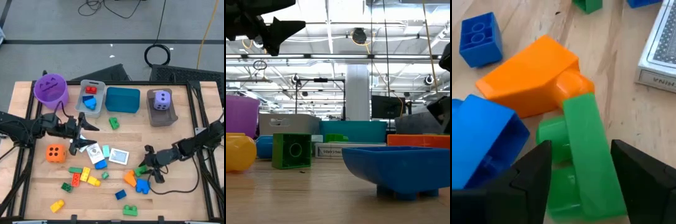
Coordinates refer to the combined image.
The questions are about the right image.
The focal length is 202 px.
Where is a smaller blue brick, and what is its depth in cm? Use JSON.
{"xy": [479, 38], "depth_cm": 17.1}
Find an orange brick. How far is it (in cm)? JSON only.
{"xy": [532, 74], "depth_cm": 12.7}
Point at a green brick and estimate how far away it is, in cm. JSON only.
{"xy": [583, 158], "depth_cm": 8.9}
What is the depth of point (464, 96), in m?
0.162
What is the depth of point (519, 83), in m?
0.125
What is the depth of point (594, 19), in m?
0.183
